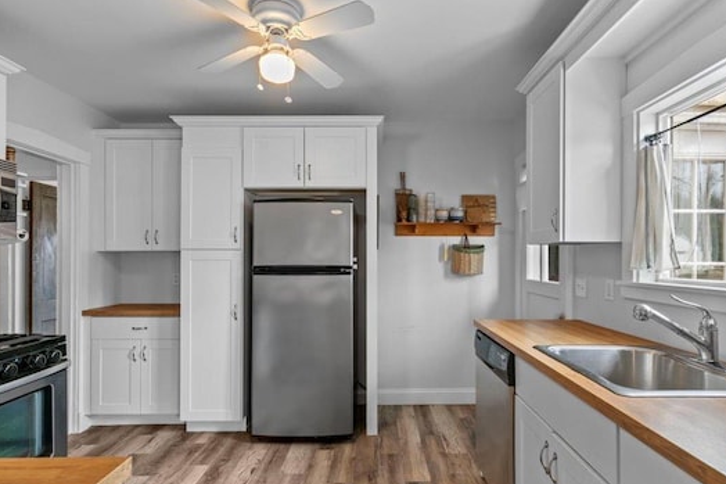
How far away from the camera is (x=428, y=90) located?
3347 mm

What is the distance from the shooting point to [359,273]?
3.82 m

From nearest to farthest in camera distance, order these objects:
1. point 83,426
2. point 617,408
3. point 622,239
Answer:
point 617,408, point 622,239, point 83,426

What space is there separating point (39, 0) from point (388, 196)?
2673mm

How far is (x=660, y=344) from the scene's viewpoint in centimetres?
194

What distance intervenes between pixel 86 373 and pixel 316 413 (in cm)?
176

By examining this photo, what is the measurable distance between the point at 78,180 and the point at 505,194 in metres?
3.39

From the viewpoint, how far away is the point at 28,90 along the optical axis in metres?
3.06

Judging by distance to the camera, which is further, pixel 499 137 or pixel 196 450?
pixel 499 137

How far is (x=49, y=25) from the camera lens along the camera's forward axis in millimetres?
2432

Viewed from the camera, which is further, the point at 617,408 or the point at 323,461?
the point at 323,461

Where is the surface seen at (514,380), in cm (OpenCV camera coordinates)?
(66, 60, 206)

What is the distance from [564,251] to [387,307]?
1.67 m

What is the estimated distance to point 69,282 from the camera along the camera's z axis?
3506mm

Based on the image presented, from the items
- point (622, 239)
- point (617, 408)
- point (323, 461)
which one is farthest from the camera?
point (323, 461)

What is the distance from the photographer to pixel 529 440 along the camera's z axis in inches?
73.2

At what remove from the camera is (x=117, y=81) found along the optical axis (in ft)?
10.5

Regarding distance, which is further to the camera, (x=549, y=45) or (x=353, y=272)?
(x=353, y=272)

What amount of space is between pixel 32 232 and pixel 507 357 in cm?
416

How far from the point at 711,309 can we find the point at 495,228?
8.08ft

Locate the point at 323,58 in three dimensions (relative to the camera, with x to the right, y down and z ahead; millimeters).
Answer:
(-232, -1079, 2826)

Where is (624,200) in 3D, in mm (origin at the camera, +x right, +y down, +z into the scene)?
(1234, -196, 2234)

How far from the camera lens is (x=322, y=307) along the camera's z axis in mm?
3280
